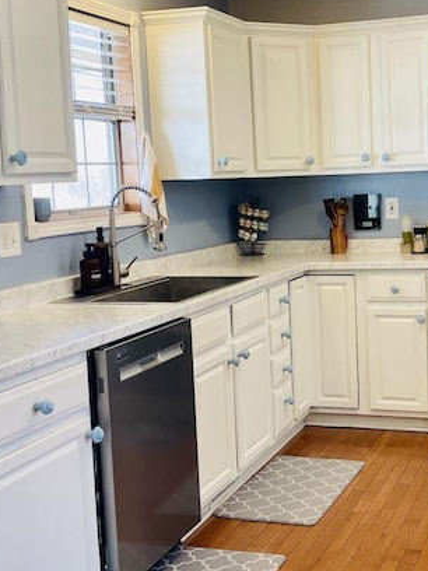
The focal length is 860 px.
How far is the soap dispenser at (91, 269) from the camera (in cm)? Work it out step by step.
Opposite edges: (95, 242), (89, 295)
Real size ≈ 21.4 cm
Size in pixels = sqrt((95 - 89)^2 + (295 - 242)^2) = 53 px
Depth = focal length * real size / size in pixels = 860 * 21.4 / 53 = 347.2 cm
